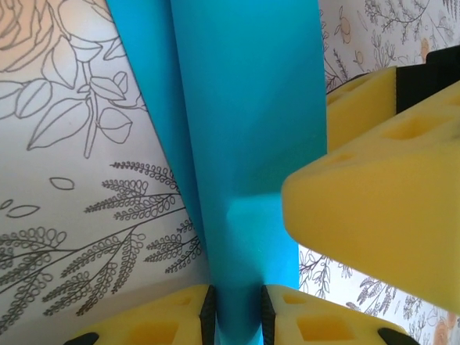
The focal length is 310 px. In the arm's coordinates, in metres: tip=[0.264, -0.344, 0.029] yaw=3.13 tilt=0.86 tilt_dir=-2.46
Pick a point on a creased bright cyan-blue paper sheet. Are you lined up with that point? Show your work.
Creased bright cyan-blue paper sheet: pixel (249, 52)
Going straight down, the gripper lands at: (238, 297)
Error right in the picture: about -0.008 m, ignoring height (the point only appears right of the landing spot because of the viewpoint)
Error up in the picture: about 0.069 m
Picture right, in the arm's axes = (cos(yaw), sin(yaw)) = (cos(3.13), sin(3.13)) = (-1.000, 0.012)
Picture up, in the arm's axes = (-sin(yaw), cos(yaw)) = (-0.012, -1.000)
Move = error right * picture right + error up * picture up = -0.008 * (-1.000, 0.012) + 0.069 * (-0.012, -1.000) = (0.007, -0.069) m
Target = tip + move = (0.264, -0.344) + (0.007, -0.069) = (0.271, -0.413) m
Length of the move = sqrt(0.007^2 + (-0.069)^2) = 0.069 m
Lined up (within 0.02 m)? 0.069 >= 0.02, so no
